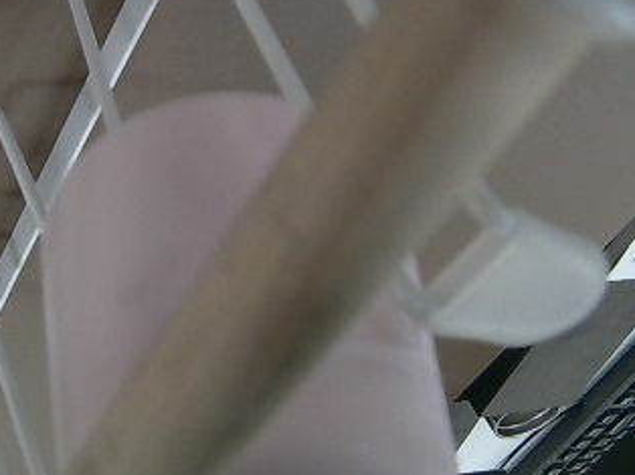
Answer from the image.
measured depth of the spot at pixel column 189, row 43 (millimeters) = 271
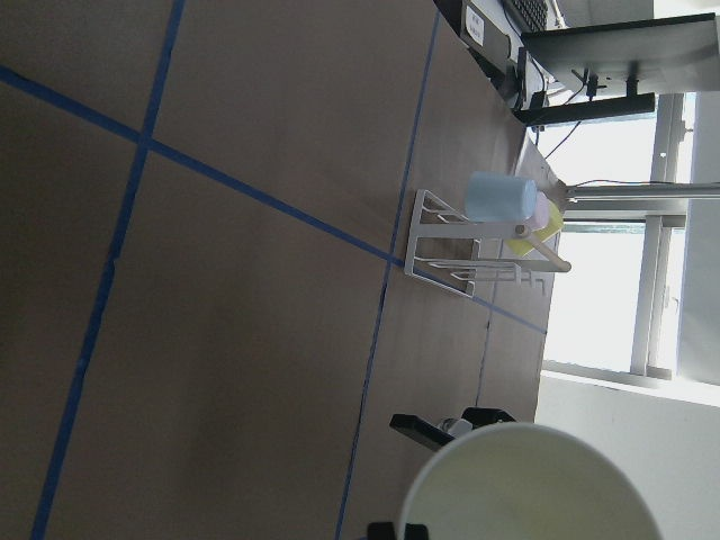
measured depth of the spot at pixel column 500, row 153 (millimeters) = 1041
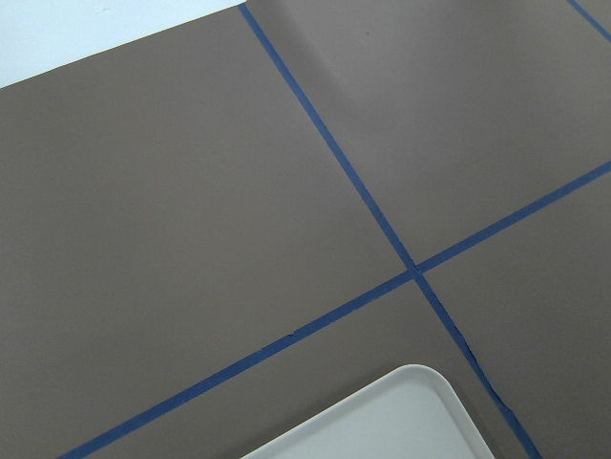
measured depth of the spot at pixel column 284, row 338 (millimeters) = 403
